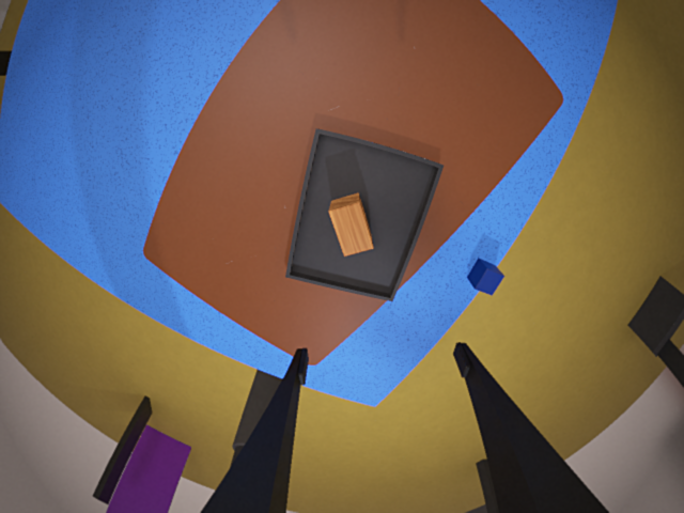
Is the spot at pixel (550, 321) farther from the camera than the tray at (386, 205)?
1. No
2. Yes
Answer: 2
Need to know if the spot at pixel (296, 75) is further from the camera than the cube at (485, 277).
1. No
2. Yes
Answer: 1
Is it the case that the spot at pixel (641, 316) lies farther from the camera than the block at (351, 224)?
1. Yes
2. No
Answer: 1
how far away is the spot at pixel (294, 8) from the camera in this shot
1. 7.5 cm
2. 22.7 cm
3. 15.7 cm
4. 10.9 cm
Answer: 3
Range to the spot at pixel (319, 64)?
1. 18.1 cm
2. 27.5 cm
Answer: 1
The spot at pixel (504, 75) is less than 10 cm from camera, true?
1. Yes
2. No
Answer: 2
